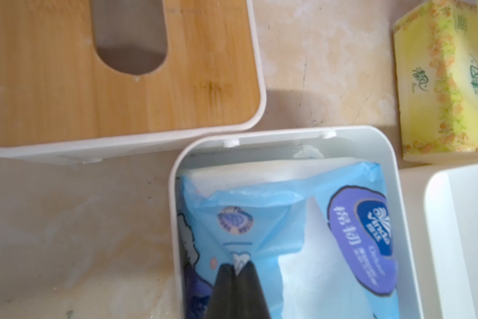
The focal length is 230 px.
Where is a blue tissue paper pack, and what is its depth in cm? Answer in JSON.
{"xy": [326, 213], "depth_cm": 10.7}
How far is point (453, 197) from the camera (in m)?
0.228
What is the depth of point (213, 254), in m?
0.090
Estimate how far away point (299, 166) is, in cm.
11.4
